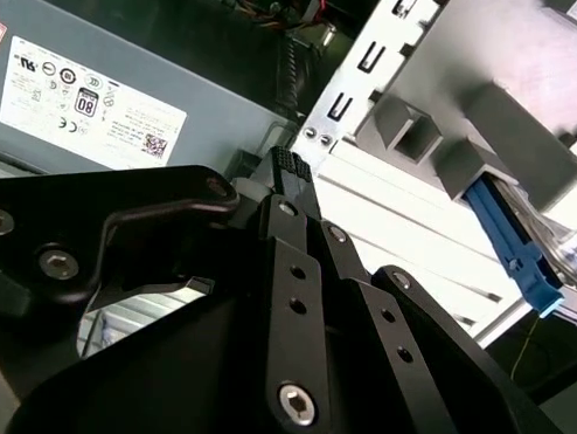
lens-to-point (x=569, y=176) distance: 0.241m
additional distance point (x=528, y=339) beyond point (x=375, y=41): 1.519m
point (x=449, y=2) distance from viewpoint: 0.318m
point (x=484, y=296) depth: 0.484m
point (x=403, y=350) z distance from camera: 0.089m
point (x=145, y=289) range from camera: 0.102m
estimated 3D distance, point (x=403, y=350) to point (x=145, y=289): 0.056m
